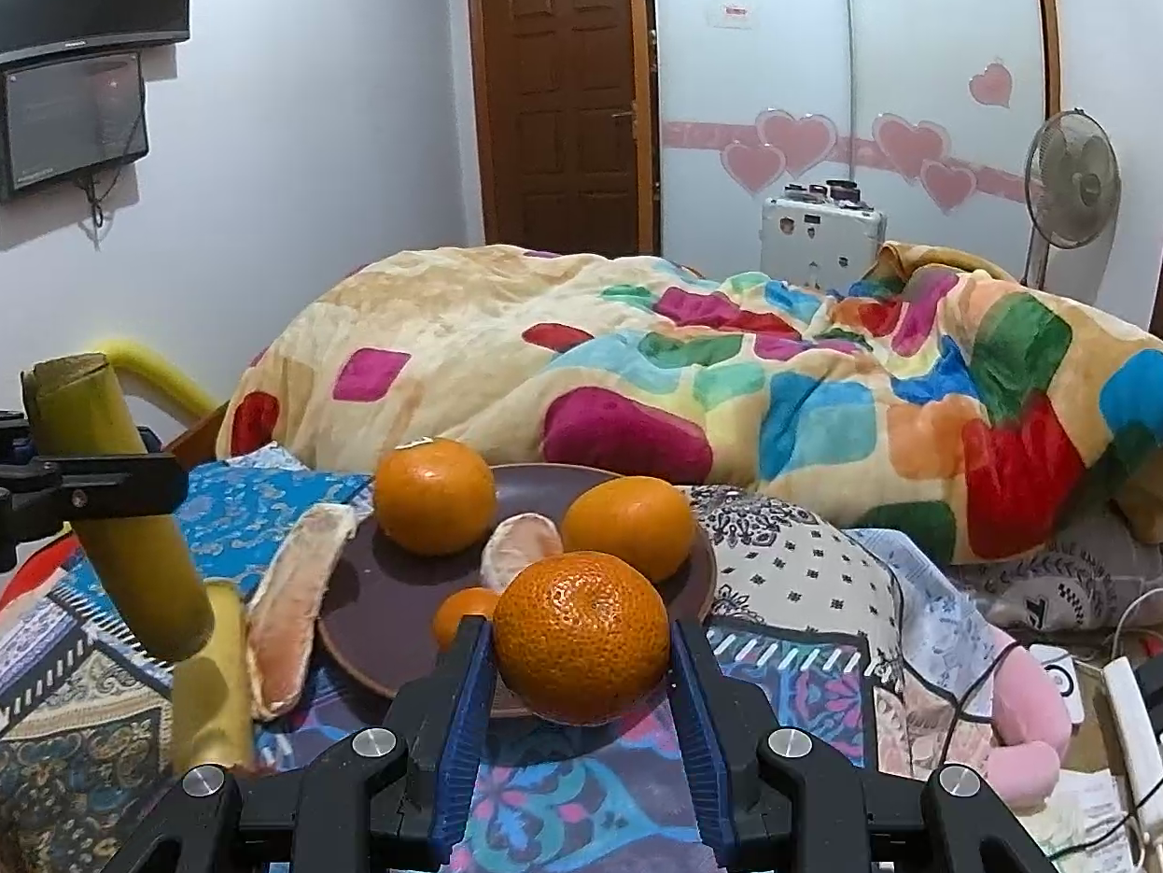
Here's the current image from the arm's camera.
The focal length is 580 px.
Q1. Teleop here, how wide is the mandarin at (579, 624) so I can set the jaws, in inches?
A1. Best guess: 1.4in.

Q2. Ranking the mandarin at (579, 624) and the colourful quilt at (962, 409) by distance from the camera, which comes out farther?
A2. The colourful quilt is further away.

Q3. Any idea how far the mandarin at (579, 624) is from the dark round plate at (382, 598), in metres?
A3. Around 0.200m, point to point.

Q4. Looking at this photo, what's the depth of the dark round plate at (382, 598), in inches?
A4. The camera is 11.0in from the dark round plate at (382, 598).

